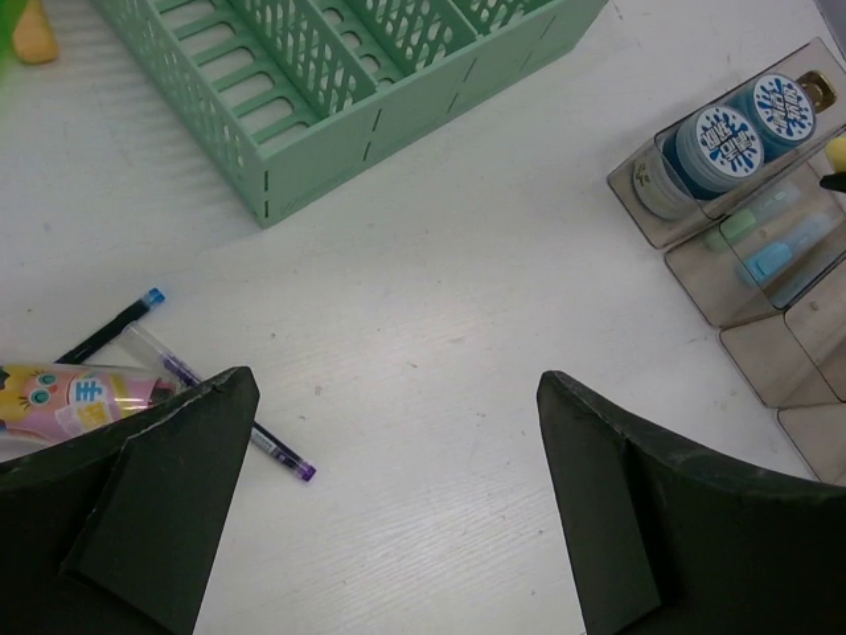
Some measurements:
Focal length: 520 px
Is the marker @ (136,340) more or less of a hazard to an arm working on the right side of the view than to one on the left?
less
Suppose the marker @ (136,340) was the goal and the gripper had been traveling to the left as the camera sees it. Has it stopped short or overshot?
stopped short
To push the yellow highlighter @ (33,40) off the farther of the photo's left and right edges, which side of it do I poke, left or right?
left
